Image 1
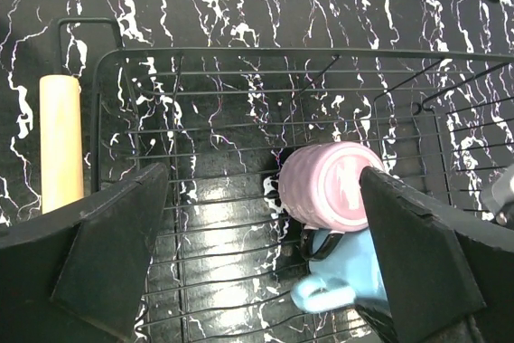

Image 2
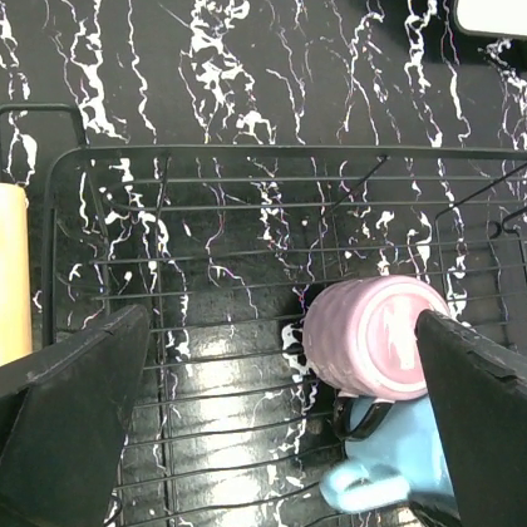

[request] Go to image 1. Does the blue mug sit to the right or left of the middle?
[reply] right
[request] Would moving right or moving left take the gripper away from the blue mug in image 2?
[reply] left
